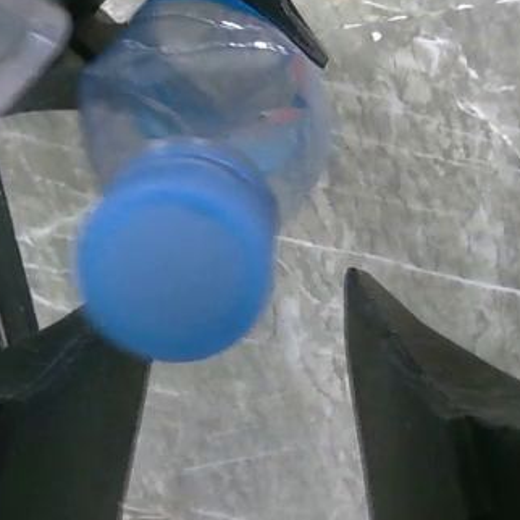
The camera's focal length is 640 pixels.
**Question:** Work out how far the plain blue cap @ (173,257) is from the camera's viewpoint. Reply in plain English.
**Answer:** Approximately 100 mm.

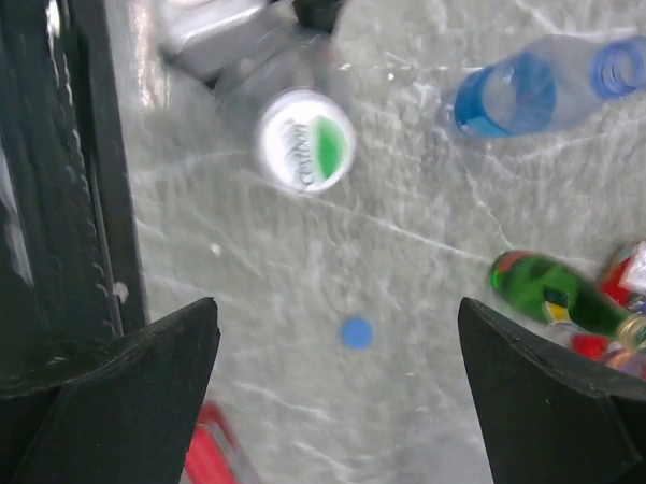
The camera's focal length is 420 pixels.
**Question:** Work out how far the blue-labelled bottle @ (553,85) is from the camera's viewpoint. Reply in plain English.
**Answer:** Approximately 274 mm.

